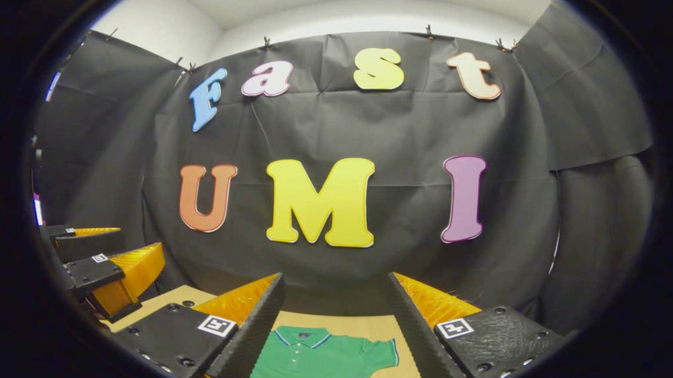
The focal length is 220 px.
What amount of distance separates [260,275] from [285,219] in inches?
10.29

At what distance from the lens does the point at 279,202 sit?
2.223 feet

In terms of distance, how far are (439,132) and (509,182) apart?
34.5 cm

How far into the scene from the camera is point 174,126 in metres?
0.809

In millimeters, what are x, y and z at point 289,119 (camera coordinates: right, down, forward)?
(-174, -290, 724)

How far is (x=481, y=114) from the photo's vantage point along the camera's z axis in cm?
61.7

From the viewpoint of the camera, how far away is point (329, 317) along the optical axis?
662 millimetres

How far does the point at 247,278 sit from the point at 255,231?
215mm

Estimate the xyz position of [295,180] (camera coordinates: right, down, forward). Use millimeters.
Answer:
(-135, -32, 683)

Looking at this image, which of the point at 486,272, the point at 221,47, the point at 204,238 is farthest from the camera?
the point at 221,47

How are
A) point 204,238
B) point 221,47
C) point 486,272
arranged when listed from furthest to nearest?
point 221,47 > point 204,238 > point 486,272

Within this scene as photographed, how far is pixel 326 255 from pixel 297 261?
104 mm

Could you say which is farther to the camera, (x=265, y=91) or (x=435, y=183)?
(x=265, y=91)

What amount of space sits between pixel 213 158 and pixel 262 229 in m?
0.403

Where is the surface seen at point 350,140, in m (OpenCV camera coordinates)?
(0.046, -0.185, 0.683)

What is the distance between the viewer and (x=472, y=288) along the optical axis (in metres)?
0.570

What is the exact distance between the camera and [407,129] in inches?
26.20

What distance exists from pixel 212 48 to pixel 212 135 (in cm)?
135.3

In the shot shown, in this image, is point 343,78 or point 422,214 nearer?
point 422,214

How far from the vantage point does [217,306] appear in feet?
0.271

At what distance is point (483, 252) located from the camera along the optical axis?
572mm

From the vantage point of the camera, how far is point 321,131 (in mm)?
701
